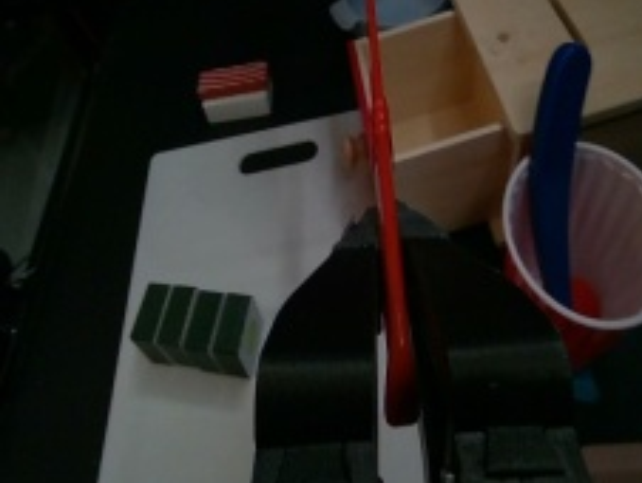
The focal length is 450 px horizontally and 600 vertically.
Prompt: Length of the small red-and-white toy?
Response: 8.0 cm.

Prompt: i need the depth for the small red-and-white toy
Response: 47.6 cm.

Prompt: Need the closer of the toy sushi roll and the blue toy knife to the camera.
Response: The blue toy knife.

